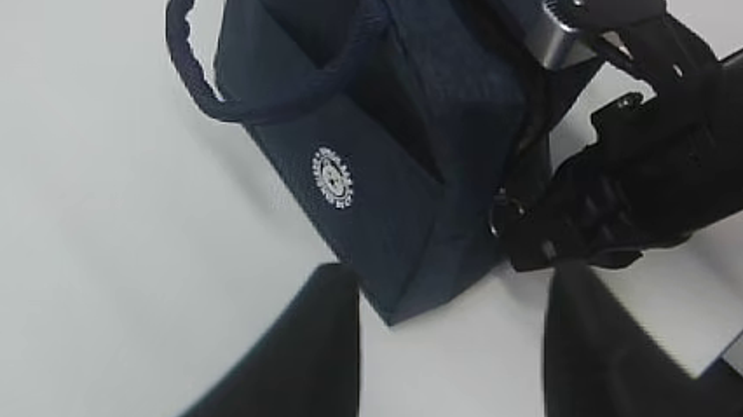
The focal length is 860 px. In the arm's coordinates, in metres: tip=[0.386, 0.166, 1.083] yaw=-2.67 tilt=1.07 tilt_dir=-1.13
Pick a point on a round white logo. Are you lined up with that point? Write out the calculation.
Round white logo: at (335, 175)
Spot straight below the gripper: below the image
Gap right in the image ≈ -0.040 m
Gap up in the image ≈ 0.198 m
Image right, in the arm's axes = (cos(yaw), sin(yaw)) = (cos(-2.67), sin(-2.67)) = (-0.891, -0.454)
Image up, in the arm's axes = (-sin(yaw), cos(yaw)) = (0.454, -0.891)
Move = gap right · image right + gap up · image up = -0.040 · (-0.891, -0.454) + 0.198 · (0.454, -0.891) = (0.126, -0.158) m
New position = tip + move = (0.386, 0.166) + (0.126, -0.158) = (0.512, 0.008) m
Distance to move = √(0.126² + (-0.158)²) = 0.202 m
Lined up (within 0.02 m)? 0.202 ≥ 0.02, so no
